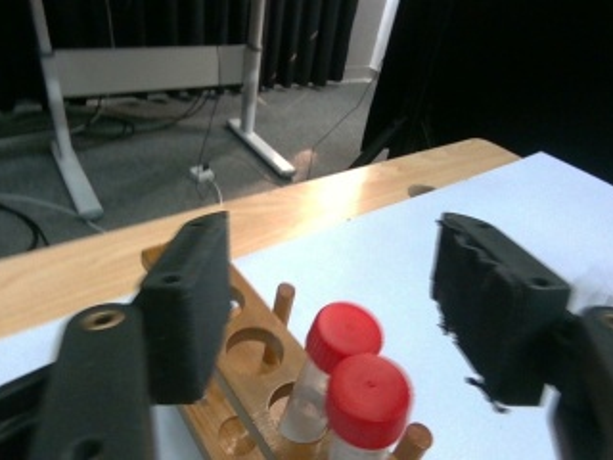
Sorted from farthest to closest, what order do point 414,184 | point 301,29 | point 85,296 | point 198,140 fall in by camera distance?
point 301,29 > point 198,140 > point 414,184 > point 85,296

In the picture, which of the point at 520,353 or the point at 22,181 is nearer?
the point at 520,353

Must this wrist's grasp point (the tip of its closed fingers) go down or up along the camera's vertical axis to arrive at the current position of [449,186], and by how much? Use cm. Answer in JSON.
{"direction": "up", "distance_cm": 5.8}

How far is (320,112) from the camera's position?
7.490ft

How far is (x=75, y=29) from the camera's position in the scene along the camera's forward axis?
1.57 metres

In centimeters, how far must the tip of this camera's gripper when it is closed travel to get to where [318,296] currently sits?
20.4

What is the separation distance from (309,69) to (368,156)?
1102 millimetres

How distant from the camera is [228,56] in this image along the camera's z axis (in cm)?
163.8

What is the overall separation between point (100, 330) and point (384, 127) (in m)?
1.63

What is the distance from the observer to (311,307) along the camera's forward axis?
30.3 centimetres

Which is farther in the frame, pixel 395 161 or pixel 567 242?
pixel 395 161

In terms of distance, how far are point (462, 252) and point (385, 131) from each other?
61.26 inches

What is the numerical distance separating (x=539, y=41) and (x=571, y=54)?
0.343ft

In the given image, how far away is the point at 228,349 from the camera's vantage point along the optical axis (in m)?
0.17

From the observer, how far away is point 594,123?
3.427 ft

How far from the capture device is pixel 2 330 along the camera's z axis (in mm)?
265

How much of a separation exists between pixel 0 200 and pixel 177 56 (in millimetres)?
772

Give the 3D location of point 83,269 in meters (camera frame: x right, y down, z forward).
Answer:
(-0.175, 0.031, 0.319)

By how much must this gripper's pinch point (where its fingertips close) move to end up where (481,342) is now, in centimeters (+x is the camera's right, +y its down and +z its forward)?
(2.8, 1.4, -3.2)

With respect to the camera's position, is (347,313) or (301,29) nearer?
(347,313)

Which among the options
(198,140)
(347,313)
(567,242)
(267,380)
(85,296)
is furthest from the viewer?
(198,140)

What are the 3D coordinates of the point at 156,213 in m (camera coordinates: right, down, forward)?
(-0.496, -0.054, 1.357)

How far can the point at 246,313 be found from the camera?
179 mm

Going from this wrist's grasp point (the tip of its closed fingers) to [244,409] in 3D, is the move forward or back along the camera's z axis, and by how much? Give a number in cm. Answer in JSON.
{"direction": "forward", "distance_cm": 3.1}

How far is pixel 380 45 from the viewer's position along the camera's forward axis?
9.034ft

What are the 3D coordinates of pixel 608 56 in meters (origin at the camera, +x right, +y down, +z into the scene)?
(0.713, -0.410, 0.996)

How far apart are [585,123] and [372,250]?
993mm
